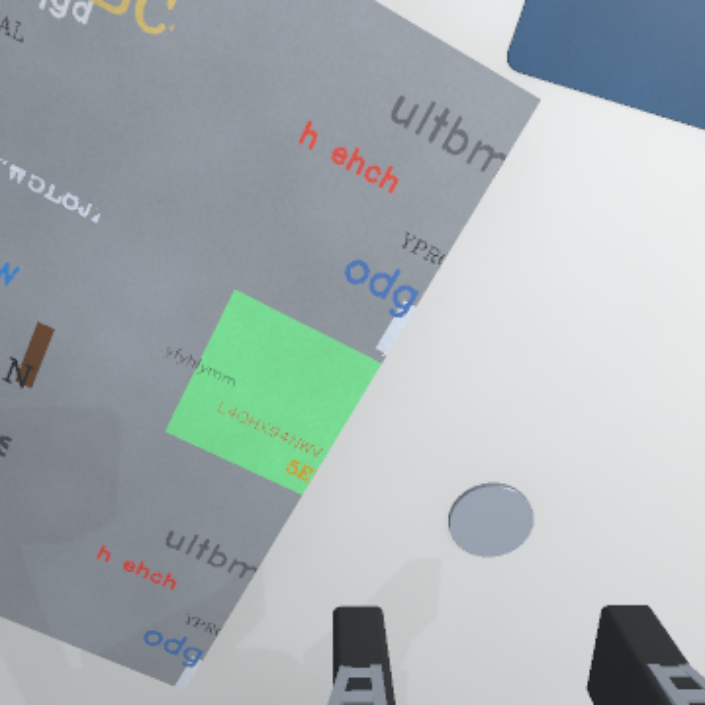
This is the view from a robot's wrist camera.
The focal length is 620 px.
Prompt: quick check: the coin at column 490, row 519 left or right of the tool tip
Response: right

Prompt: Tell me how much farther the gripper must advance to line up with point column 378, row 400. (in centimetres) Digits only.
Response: 5.3

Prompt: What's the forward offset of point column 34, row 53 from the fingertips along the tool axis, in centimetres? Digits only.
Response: 4.5

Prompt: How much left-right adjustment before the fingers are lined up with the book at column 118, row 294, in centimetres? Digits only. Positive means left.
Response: 7.4

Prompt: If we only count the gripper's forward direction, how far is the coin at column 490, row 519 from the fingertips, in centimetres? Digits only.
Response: 5.0

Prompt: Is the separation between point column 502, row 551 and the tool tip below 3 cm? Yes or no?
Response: No

